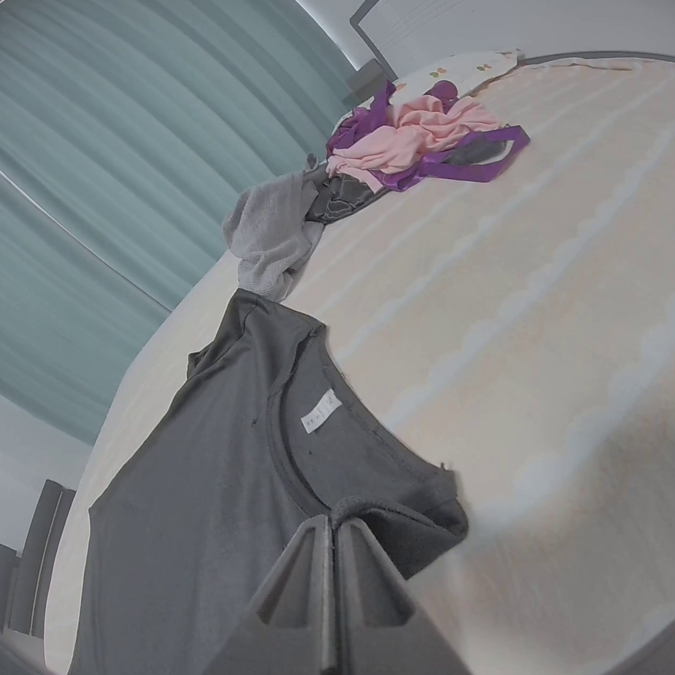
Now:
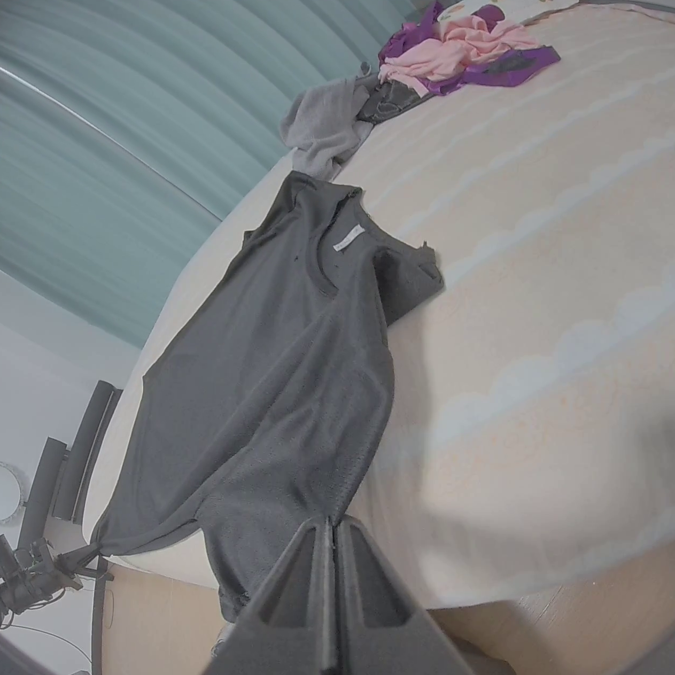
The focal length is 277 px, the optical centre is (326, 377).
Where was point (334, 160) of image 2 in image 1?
[285, 273]
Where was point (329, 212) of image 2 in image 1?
[288, 355]
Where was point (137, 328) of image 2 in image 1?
[85, 424]
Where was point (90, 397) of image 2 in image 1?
[37, 498]
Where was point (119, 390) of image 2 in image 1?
[69, 492]
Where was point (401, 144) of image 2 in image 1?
[364, 259]
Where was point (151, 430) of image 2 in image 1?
[107, 593]
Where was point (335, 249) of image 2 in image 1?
[305, 427]
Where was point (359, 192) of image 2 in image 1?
[323, 329]
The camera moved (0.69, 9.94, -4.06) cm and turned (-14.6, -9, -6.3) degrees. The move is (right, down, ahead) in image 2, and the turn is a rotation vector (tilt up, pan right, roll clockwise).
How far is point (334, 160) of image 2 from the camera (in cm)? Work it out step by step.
Match in image 1: (285, 273)
Lens distortion: too large to triangulate
Depth by eye ≈ 36.0 cm
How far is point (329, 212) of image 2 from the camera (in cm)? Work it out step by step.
Match in image 1: (288, 355)
Lens distortion: too large to triangulate
Depth by eye ≈ 28.3 cm
